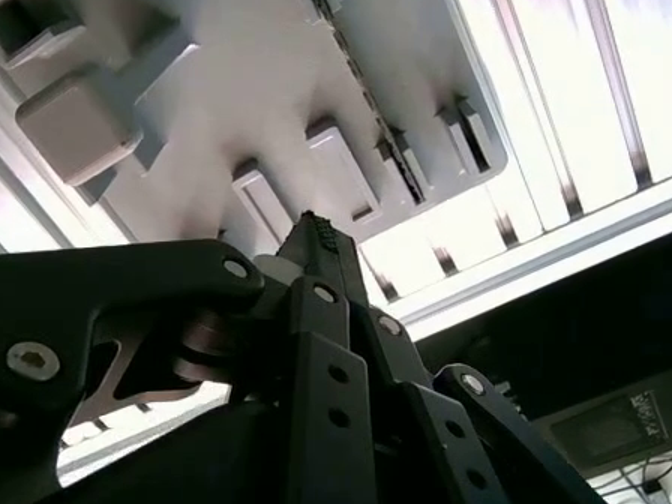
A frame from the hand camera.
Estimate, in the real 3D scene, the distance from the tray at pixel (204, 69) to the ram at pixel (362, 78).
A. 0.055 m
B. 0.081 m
B
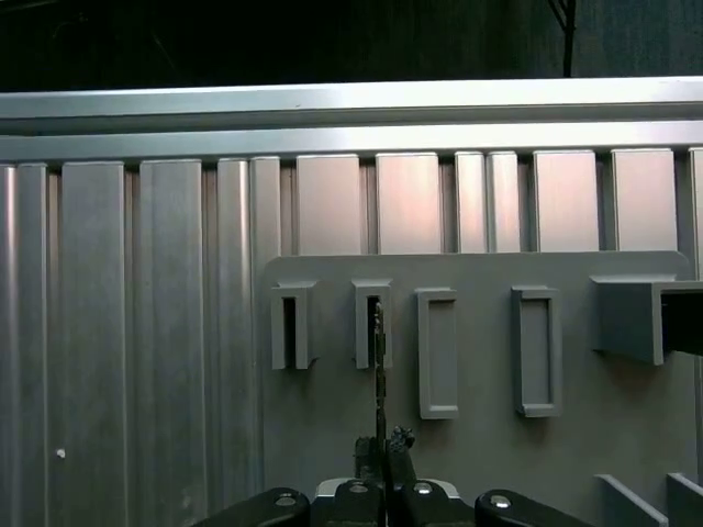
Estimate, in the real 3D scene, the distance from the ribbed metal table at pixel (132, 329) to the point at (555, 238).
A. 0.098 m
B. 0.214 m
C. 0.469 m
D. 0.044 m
B
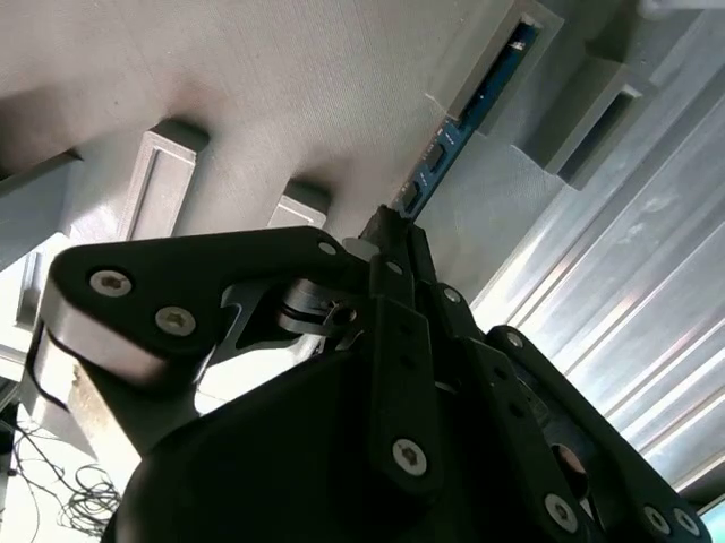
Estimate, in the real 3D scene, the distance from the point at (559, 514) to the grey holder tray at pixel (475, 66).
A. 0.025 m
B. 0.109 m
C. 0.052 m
B
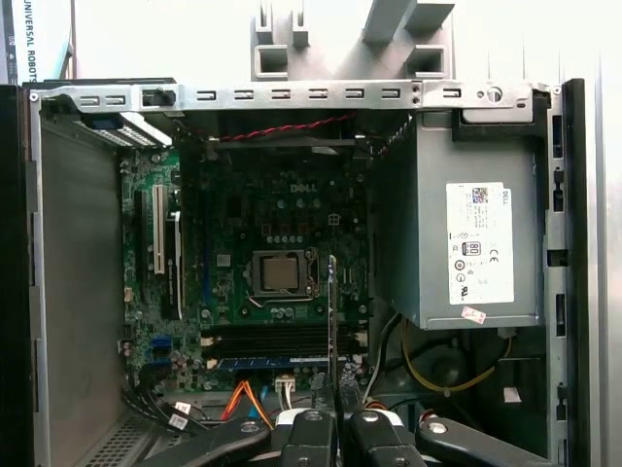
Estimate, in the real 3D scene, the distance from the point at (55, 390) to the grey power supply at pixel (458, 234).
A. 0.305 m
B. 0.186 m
A
